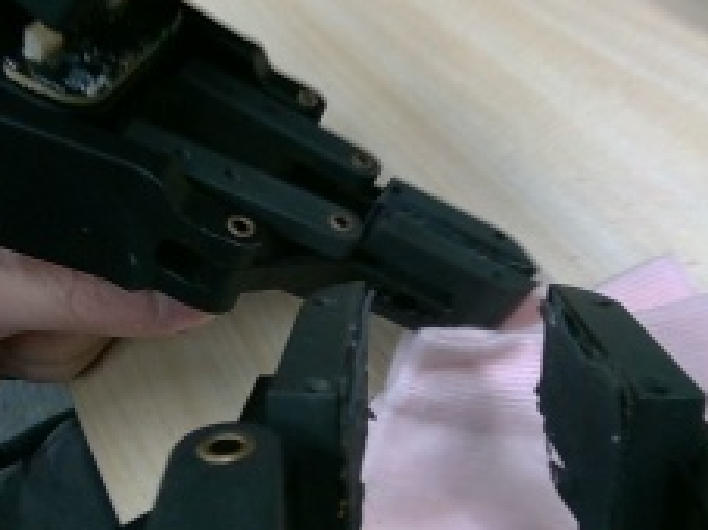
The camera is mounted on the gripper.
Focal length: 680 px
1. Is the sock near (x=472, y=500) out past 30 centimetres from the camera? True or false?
False.
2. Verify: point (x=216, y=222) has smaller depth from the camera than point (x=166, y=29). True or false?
True.
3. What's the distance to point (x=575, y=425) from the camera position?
8.2 centimetres.
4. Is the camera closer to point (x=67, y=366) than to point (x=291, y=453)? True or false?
False.
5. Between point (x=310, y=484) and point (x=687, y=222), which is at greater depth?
Point (x=687, y=222).
